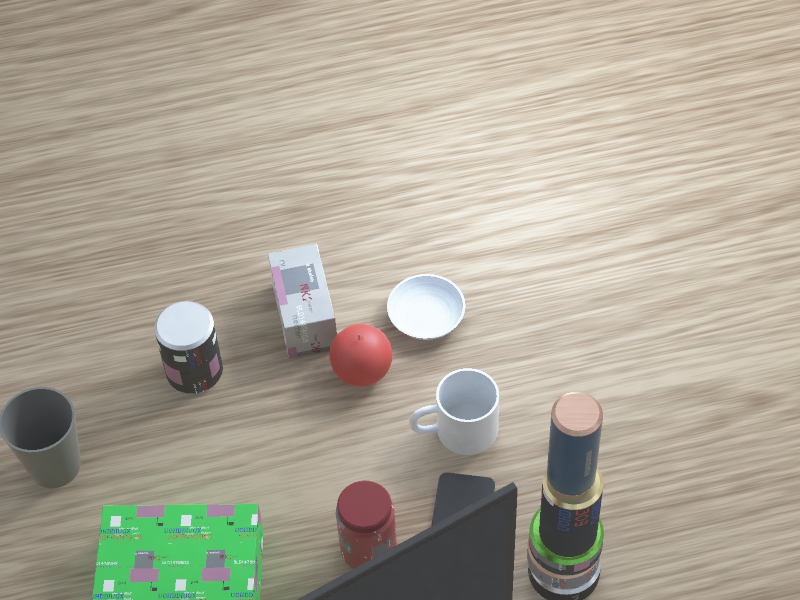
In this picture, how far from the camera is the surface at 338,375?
2.21 metres
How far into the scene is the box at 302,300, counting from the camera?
2.23 metres
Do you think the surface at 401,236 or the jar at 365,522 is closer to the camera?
the jar at 365,522
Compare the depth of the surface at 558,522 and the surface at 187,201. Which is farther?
the surface at 187,201
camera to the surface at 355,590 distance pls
1.63 metres
